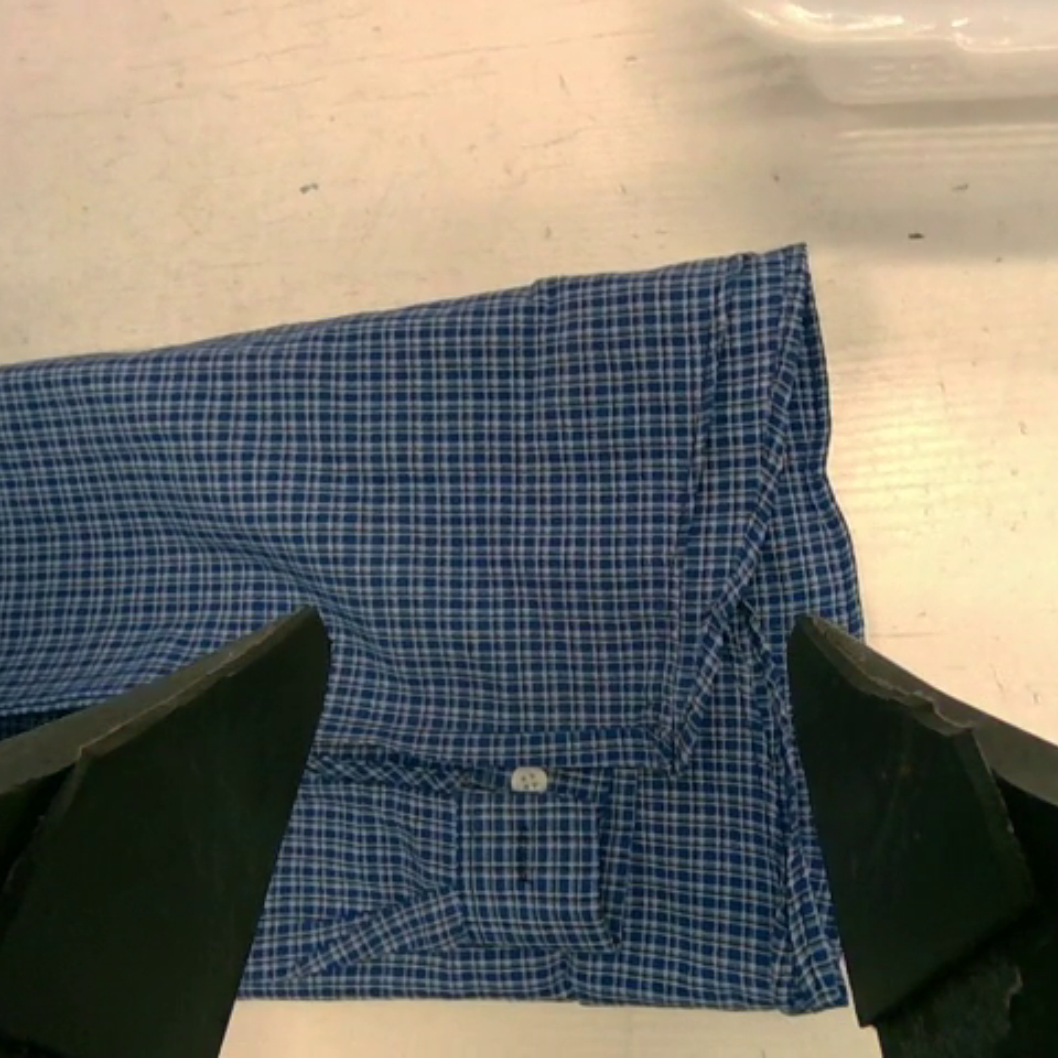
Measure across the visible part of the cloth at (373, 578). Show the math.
Real span: about 24.6 cm
Endpoints: (373, 314), (373, 995)
Span in pixels = 995 - 314 = 681 px
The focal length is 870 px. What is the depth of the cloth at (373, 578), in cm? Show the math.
Depth = focal length * real span / span in pixels = 870 * 24.6 / 681 = 31.4 cm
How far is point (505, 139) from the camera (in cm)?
31.5
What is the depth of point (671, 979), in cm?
28.2
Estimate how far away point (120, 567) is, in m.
0.322
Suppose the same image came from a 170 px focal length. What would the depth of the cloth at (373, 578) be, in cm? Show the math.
Depth = focal length * real span / span in pixels = 170 * 24.6 / 681 = 6.1 cm
